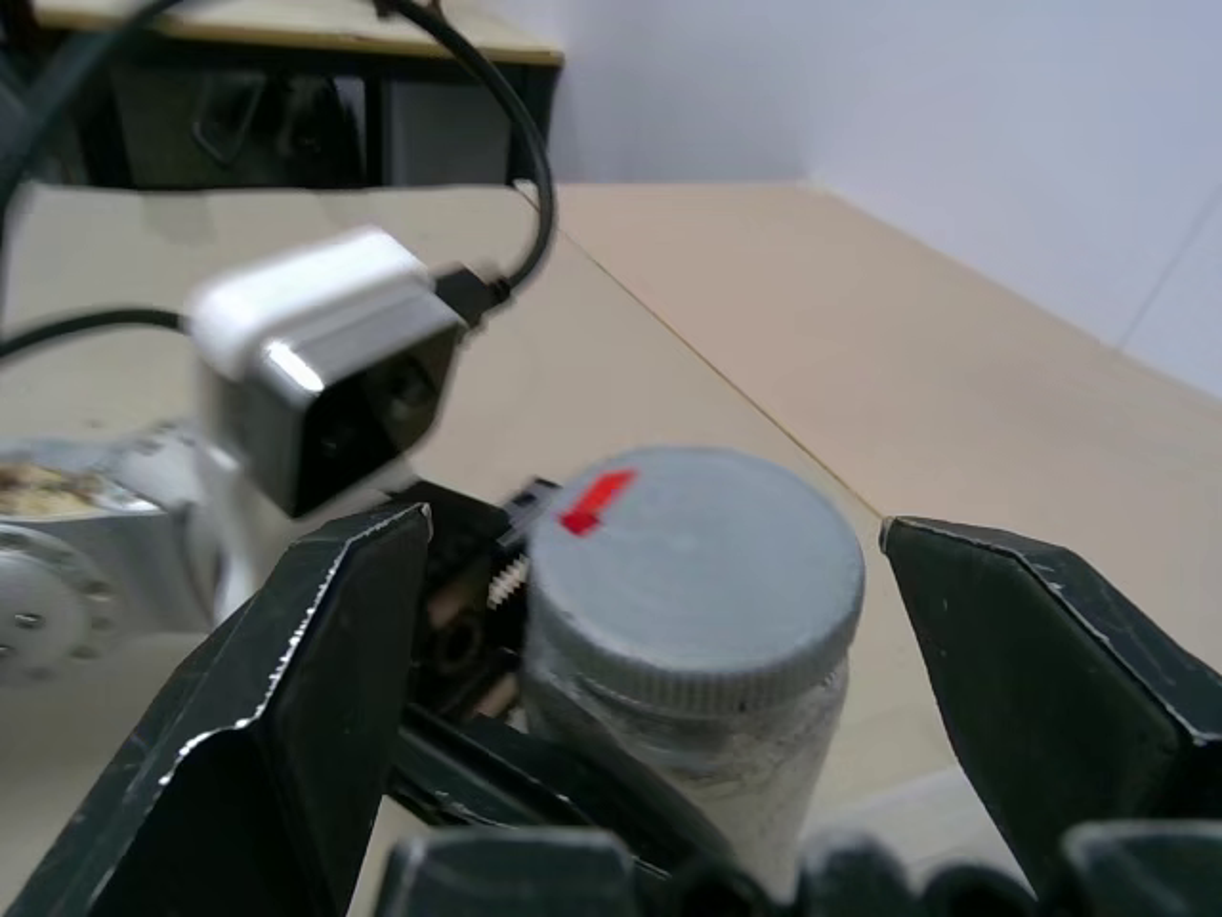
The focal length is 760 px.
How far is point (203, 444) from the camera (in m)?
0.147
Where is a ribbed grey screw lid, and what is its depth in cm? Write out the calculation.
Location: (697, 577)
Opposite edges: (529, 578), (861, 584)
Span in the image = √((861 − 529)² + (584 − 578)²) = 332 px
True span ≈ 4.8 cm
Depth = focal length × true span / span in the image = 760 × 4.8 / 332 = 11.0 cm
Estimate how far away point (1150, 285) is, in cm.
60.3
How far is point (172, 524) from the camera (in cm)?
19.1
